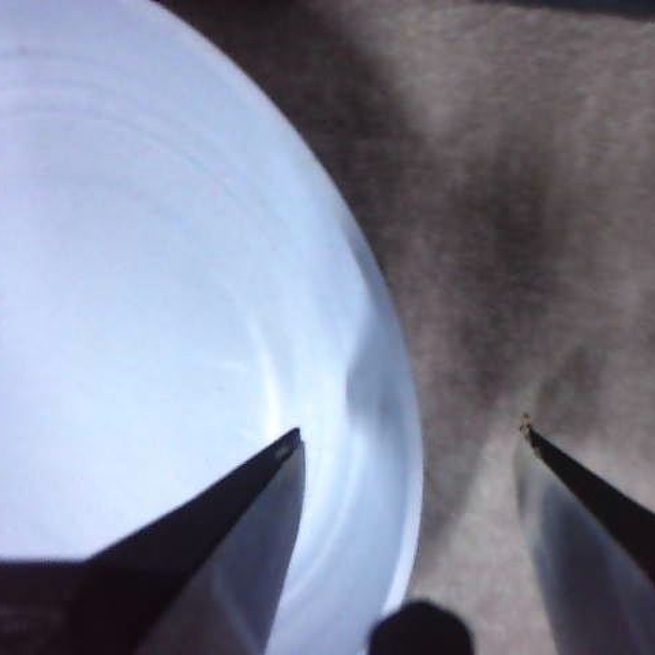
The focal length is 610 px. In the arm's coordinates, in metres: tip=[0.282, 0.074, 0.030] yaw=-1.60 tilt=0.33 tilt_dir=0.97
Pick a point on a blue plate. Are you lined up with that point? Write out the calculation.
Blue plate: pixel (127, 273)
Spot straight below the gripper: (423, 460)
Gap right in the image ≈ -0.077 m
Gap up in the image ≈ 0.035 m
Image right, in the arm's axes = (cos(yaw), sin(yaw)) = (cos(-1.60), sin(-1.60)) = (-0.029, -1.000)
Image up, in the arm's axes = (-sin(yaw), cos(yaw)) = (1.000, -0.029)
Move = gap right · image right + gap up · image up = -0.077 · (-0.029, -1.000) + 0.035 · (1.000, -0.029) = (0.037, 0.076) m
New position = tip + move = (0.282, 0.074) + (0.037, 0.076) = (0.319, 0.150) m
Length of the move = √(0.037² + 0.076²) = 0.085 m
Lined up (within 0.02 m)? 0.085 ≥ 0.02, so no
